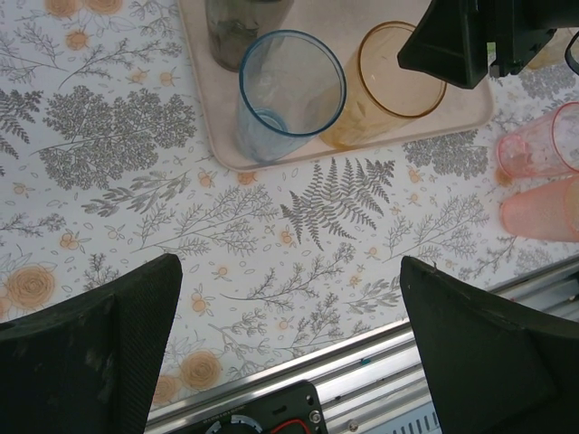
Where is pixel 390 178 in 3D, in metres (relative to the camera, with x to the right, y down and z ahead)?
(0.129, -0.048, 0.438)

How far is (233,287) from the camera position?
38.0 centimetres

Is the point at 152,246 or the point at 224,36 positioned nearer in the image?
the point at 224,36

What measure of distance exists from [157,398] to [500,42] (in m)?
0.411

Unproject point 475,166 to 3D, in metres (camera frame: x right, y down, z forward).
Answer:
(0.253, -0.068, 0.471)

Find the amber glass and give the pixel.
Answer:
(384, 90)

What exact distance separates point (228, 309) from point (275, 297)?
52 mm

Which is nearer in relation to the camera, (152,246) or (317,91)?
(317,91)

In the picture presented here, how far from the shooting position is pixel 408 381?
421 millimetres

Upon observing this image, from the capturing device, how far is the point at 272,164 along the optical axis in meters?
0.395

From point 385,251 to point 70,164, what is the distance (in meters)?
0.357

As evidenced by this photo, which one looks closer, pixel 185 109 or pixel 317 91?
pixel 317 91

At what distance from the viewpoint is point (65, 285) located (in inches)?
13.39

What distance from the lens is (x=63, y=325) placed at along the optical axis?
0.074 m

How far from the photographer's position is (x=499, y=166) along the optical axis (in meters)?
0.481

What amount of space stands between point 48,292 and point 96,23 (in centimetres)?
27.8

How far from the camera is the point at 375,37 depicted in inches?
11.41

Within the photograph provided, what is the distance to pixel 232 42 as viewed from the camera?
33.2 cm
